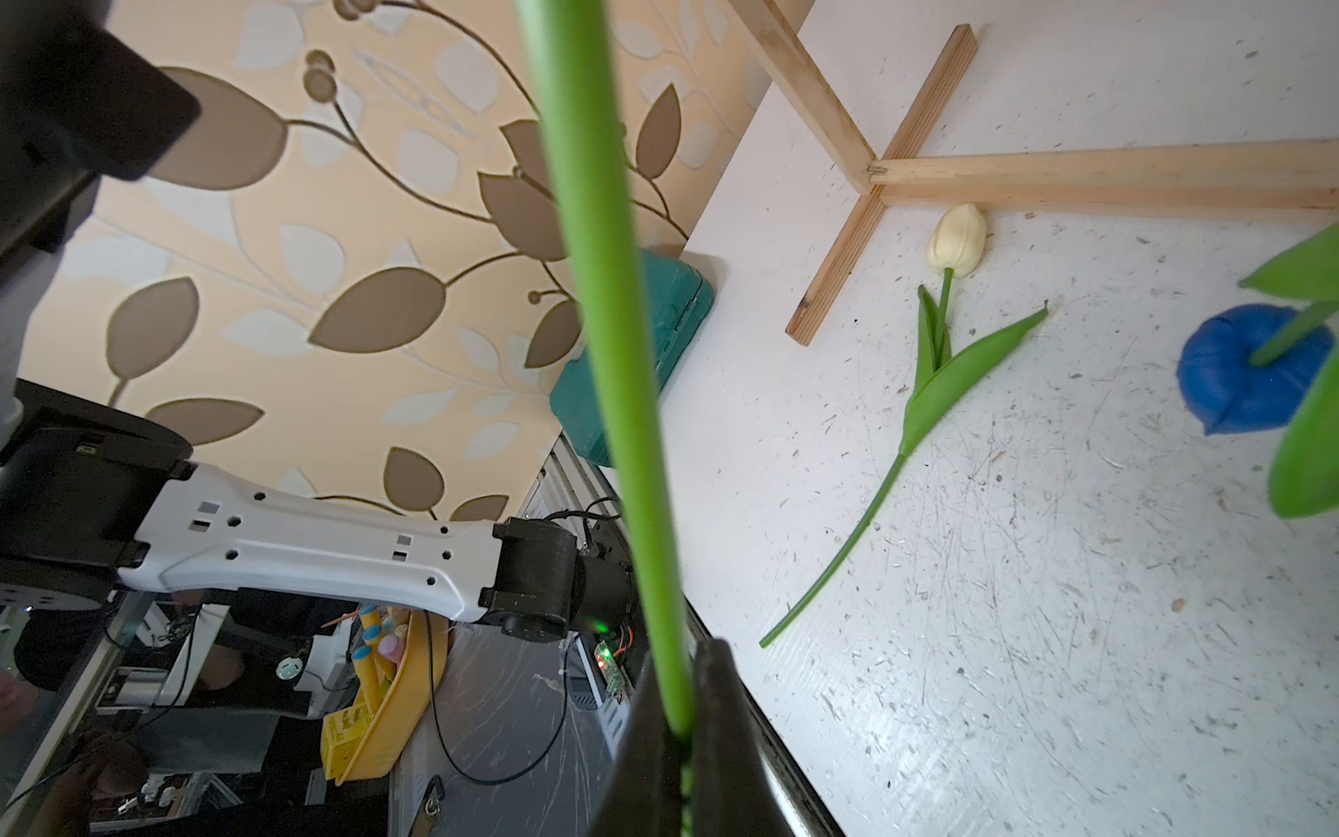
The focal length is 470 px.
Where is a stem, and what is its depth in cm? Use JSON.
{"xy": [834, 565], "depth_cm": 32.1}
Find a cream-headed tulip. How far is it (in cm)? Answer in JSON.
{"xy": [955, 251], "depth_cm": 30.7}
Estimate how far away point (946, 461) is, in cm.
29.3
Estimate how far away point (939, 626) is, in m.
0.266
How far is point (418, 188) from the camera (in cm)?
52.1
